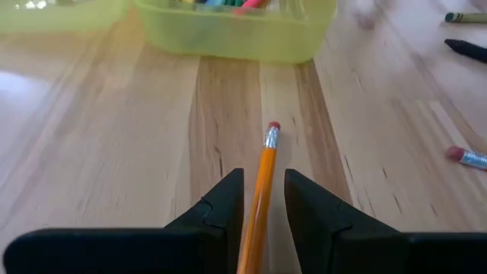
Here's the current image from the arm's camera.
Measured sideways from the fingers, the position of the supply box near (236, 34) is 0.016 m left.
Judging by the wrist camera, the tool tip reaches alignment with the supply box near (236, 34) by moving up.
Looking down the gripper's axis, the fingertips are behind the orange pencil near (260, 179) by 0.011 m.
